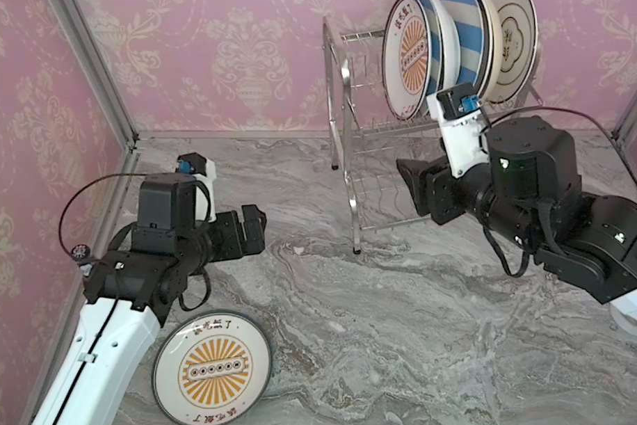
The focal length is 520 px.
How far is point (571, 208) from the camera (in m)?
0.466
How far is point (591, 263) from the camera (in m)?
0.423
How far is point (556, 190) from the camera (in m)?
0.434
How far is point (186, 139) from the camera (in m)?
1.242
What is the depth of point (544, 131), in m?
0.446
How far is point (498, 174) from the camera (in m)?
0.459
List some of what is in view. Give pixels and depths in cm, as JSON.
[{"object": "green red rimmed white plate", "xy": [498, 44], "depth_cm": 77.2}, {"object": "white plate dark rim", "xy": [519, 22], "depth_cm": 83.8}]
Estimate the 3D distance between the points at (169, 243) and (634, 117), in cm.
108.5
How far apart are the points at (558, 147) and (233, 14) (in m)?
0.787
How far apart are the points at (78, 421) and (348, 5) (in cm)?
82.1
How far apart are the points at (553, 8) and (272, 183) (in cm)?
68.0
